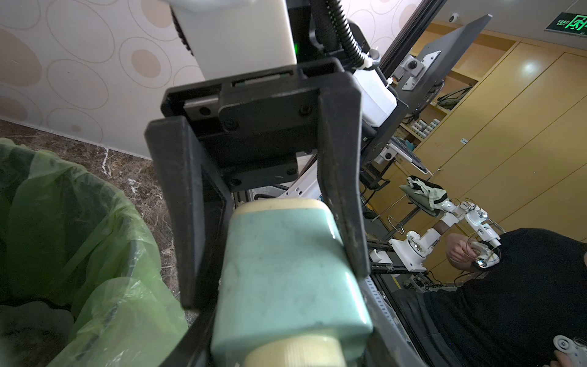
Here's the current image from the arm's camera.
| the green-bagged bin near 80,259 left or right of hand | left |
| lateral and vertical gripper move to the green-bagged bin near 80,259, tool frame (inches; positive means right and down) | -8.1, 2.5 |
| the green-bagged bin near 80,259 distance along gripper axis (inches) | 3.3 |
